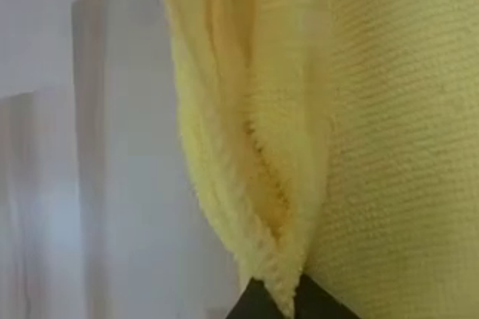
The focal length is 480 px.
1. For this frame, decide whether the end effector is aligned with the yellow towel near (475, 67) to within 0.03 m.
nope
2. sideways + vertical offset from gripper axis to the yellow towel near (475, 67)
Move the gripper 4.3 cm to the right and 4.9 cm up.
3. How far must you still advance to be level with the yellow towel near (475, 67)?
1.0 cm in the pointing direction.
